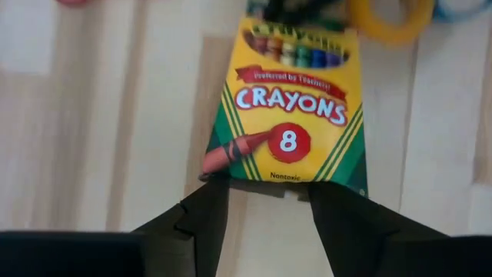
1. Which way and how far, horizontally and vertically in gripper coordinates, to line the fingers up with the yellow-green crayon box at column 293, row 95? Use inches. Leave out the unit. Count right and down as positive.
[0.3, -1.5]
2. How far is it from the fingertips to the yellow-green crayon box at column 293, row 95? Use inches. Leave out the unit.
1.5
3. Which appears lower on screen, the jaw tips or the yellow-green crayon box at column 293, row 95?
the jaw tips
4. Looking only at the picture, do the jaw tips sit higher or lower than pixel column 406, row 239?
higher
